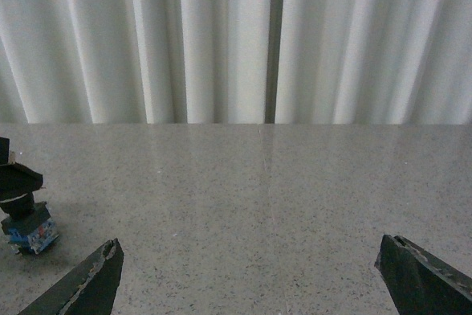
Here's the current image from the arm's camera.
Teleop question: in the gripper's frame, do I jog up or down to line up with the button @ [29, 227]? down
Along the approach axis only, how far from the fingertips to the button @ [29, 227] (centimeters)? 15.1 cm
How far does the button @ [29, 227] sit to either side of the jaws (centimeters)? left: 17.9 cm
